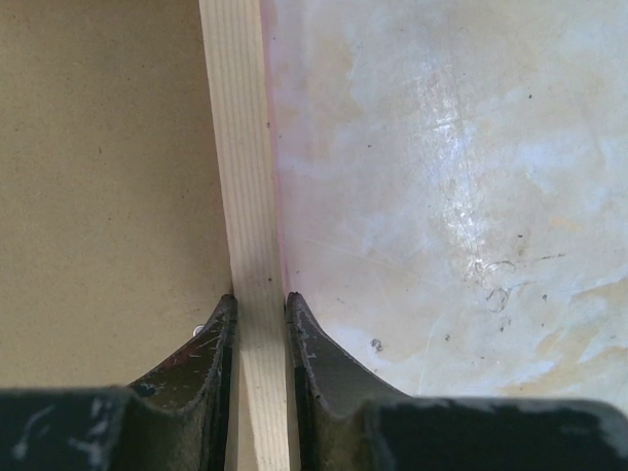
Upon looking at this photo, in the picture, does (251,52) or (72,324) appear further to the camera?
(72,324)

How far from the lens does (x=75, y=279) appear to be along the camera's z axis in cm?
15.5

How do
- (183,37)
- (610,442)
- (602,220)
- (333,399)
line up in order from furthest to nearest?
(602,220), (183,37), (333,399), (610,442)

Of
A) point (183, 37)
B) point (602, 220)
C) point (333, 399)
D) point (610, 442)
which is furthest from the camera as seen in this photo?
point (602, 220)

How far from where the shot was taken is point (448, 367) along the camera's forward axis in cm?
17.1

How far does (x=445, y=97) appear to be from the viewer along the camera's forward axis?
0.450 feet

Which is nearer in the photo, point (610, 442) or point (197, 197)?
point (610, 442)

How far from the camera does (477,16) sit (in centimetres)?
13.0

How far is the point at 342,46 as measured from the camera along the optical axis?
0.432 feet

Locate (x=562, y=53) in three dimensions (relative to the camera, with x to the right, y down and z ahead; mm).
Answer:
(71, -52, 134)

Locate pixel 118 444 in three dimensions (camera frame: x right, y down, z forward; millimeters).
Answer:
(-15, 16, 33)

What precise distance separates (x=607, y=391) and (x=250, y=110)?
0.168m

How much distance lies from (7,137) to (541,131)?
16.9 cm

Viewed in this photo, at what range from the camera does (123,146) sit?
0.139m

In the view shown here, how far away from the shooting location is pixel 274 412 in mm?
175

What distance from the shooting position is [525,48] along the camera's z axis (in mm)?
133

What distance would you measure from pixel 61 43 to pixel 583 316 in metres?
0.195

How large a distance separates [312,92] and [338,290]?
2.67 inches

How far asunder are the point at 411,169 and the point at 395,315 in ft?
0.174

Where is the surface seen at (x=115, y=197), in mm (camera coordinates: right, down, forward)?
(-67, -13, 145)

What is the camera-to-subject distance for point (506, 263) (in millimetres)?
157

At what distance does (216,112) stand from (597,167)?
120 millimetres

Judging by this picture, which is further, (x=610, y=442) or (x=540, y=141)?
(x=540, y=141)
